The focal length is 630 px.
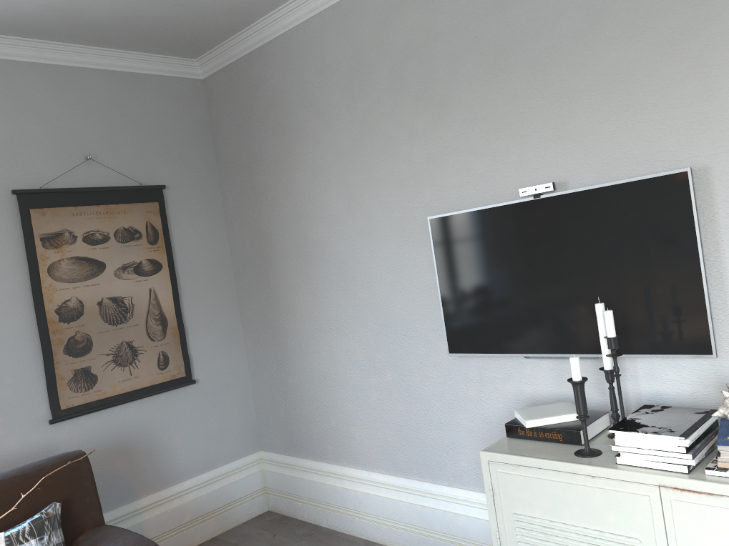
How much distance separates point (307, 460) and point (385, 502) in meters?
0.62

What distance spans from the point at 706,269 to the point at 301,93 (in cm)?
208

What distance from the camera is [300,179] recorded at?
3.34 m

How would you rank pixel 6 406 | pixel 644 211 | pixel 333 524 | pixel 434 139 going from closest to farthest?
1. pixel 644 211
2. pixel 434 139
3. pixel 6 406
4. pixel 333 524

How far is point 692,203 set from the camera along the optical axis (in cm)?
199

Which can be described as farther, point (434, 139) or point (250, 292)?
point (250, 292)

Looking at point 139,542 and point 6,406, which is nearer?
point 139,542

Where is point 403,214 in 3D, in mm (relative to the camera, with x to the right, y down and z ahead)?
(175, -268, 2875)

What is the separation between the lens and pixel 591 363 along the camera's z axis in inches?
92.0

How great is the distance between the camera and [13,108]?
10.1ft

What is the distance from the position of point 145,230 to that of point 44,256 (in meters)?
0.55

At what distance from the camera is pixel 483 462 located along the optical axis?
2.09m

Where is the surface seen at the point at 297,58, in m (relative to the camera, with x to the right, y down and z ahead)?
(-0.34, -1.09, 3.23)

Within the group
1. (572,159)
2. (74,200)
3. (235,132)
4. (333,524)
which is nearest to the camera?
(572,159)

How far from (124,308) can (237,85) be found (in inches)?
54.9

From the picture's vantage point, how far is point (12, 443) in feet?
9.69

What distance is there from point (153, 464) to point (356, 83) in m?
2.26

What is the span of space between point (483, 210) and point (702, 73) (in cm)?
88

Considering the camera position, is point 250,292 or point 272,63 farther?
point 250,292

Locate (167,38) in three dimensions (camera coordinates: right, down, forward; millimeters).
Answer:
(-1041, -1239, 3337)

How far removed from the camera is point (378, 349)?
122 inches

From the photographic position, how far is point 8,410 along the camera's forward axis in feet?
9.69

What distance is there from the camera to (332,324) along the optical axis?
331 cm
